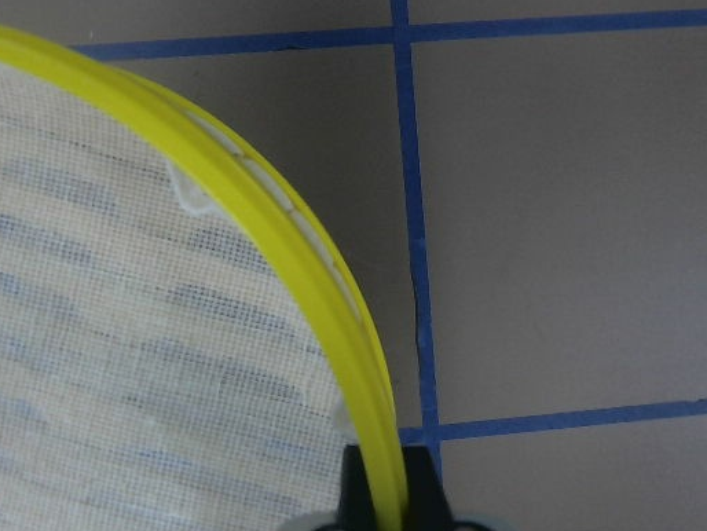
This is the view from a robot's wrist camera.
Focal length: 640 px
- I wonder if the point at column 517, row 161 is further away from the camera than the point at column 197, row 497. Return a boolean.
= True
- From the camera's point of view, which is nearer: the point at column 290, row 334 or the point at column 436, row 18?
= point at column 290, row 334
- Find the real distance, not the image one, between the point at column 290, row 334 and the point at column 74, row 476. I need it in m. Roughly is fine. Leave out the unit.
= 0.07
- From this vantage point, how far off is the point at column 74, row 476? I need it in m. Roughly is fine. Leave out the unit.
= 0.16
